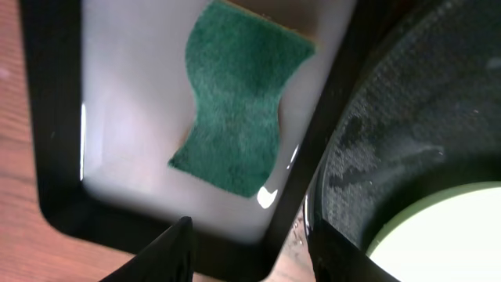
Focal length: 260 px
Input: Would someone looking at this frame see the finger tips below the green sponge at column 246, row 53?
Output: Yes.
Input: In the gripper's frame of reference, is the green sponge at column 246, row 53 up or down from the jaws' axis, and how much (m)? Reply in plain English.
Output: The green sponge at column 246, row 53 is 0.053 metres up.
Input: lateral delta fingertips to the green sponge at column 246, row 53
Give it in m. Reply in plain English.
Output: 0.003 metres to the left, roughly.
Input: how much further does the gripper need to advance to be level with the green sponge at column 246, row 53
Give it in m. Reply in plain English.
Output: Approximately 0.079 metres.
